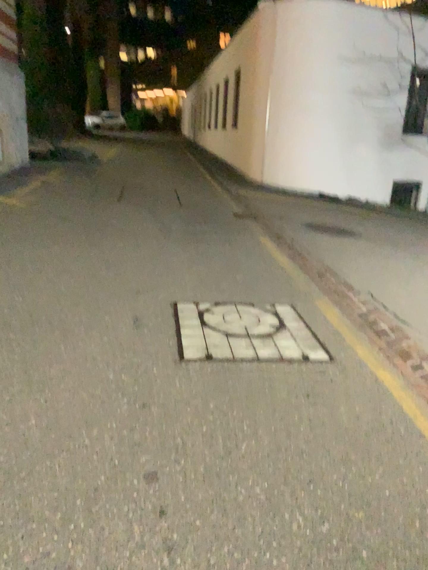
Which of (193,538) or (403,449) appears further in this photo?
(403,449)

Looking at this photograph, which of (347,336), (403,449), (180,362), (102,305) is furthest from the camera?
(102,305)

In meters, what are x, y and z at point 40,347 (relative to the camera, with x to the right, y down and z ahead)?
(-1.21, 0.48, 3.31)

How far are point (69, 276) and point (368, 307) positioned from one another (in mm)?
2931

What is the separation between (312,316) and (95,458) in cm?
246

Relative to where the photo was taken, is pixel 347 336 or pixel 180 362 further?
pixel 347 336

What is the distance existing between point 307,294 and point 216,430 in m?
2.47

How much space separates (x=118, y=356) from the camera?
3.30 metres

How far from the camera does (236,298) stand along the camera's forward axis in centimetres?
453

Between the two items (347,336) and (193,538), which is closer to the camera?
(193,538)

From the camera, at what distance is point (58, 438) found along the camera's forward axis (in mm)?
2416

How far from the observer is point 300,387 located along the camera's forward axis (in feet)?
10.1

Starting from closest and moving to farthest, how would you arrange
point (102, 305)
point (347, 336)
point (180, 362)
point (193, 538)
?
1. point (193, 538)
2. point (180, 362)
3. point (347, 336)
4. point (102, 305)

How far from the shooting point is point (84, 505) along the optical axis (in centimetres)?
201

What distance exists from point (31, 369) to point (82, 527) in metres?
1.36

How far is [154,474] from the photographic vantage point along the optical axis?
2.22m

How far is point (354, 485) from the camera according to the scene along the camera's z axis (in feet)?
7.41

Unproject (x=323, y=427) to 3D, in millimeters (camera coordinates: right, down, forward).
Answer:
(619, 838, 2672)

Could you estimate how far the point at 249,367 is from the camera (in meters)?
3.27

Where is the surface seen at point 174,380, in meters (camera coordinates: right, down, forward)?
(-0.25, 0.66, 3.05)

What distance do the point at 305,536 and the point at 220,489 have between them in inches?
16.4

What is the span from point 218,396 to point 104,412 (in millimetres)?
686

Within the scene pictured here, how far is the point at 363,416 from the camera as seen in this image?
2.81m
